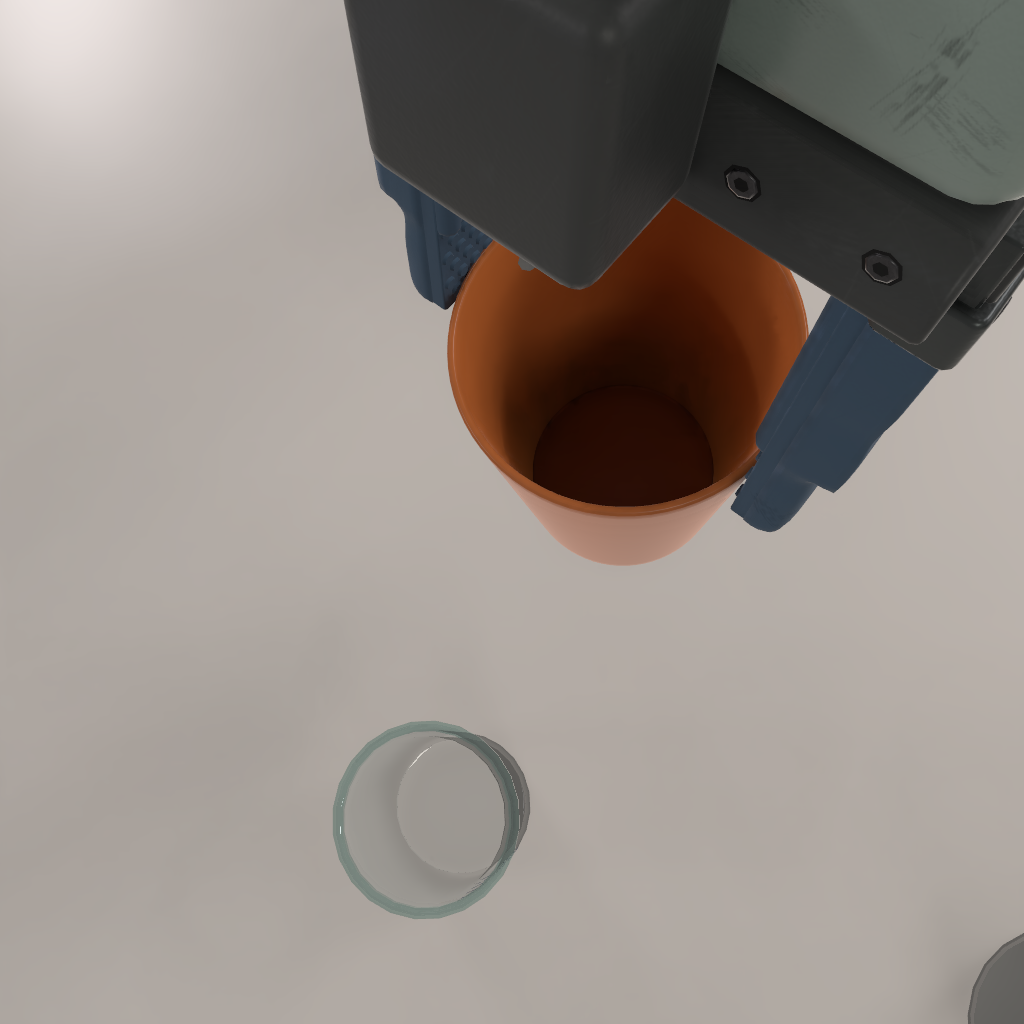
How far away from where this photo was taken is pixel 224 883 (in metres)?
0.40

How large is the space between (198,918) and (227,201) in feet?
1.09

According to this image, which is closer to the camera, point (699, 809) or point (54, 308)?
point (699, 809)

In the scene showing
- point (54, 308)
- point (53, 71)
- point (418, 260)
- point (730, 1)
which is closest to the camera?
point (730, 1)

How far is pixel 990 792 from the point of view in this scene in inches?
15.00

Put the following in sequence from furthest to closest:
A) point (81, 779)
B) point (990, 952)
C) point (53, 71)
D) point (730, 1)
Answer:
point (53, 71), point (81, 779), point (990, 952), point (730, 1)

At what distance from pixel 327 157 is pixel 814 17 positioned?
1.424 ft

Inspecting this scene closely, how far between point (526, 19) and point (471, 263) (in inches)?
5.14

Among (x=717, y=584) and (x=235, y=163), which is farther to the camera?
(x=235, y=163)

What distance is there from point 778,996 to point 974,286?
34.0 cm

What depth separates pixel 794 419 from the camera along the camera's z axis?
155 millimetres

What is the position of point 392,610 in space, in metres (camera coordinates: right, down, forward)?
(-0.052, 0.043, 0.424)

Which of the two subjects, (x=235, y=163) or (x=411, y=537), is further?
(x=235, y=163)

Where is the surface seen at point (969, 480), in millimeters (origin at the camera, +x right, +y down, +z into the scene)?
(194, -13, 410)

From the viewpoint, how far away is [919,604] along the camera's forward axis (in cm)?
40.1

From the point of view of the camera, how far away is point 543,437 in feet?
0.97

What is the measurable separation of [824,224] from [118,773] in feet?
1.32

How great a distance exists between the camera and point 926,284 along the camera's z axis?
101 millimetres

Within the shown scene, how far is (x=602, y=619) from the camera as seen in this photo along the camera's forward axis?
41.3cm

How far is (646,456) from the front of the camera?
292mm

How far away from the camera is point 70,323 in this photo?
0.47m

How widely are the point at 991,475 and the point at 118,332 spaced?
405mm

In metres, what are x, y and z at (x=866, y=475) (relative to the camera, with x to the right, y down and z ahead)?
(0.152, -0.016, 0.415)
